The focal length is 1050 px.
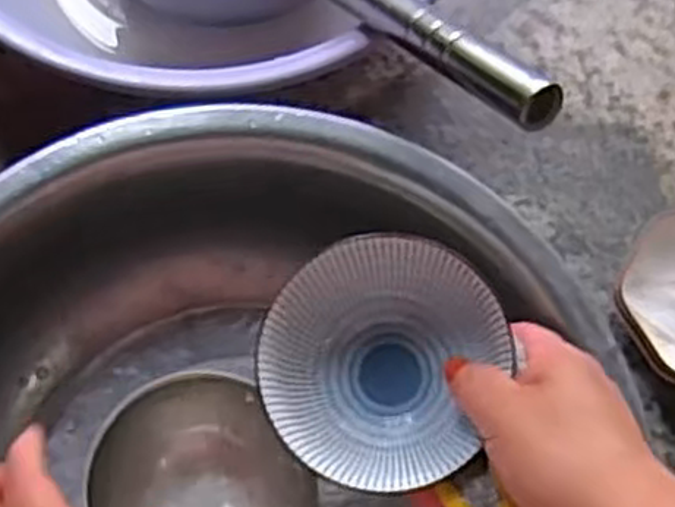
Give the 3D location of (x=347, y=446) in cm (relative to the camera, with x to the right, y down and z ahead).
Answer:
(0.4, 8.5, 46.4)

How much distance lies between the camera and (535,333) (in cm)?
47.1

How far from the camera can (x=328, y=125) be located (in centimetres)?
52.7

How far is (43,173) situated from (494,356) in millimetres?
236

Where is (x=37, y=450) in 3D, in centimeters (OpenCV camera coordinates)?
(-13.8, 9.0, 47.7)

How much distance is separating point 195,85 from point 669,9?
33.4cm

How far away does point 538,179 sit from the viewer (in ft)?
2.134

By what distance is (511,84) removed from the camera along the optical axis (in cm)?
47.0

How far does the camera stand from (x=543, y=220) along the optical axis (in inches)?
25.29

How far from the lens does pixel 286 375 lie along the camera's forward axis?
47.0 cm

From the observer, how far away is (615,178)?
0.657 meters

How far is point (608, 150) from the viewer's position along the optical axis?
2.176 feet

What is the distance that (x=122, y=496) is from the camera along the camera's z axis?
53.5cm

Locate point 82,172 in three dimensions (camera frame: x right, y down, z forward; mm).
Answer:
(-127, -40, 521)
